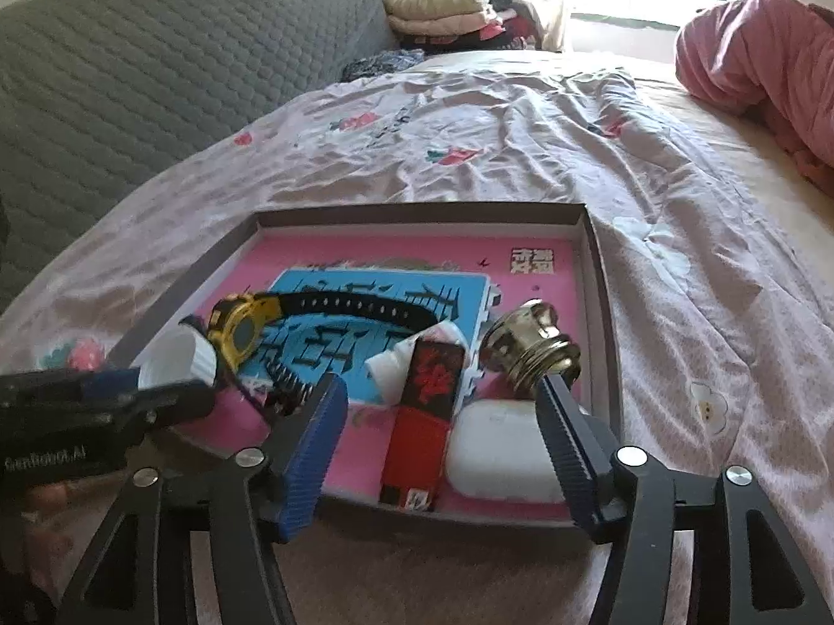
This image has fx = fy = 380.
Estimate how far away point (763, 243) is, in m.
0.265
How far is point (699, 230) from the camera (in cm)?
26.7
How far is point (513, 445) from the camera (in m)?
0.135
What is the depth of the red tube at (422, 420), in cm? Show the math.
Real span ≈ 2.3 cm
Opposite edges: (395, 414), (450, 427)
Apparent span = sqrt((450 - 395)^2 + (427 - 414)^2) = 57 px
Depth = focal length * real span / apparent span = 380 * 2.3 / 57 = 15.3 cm
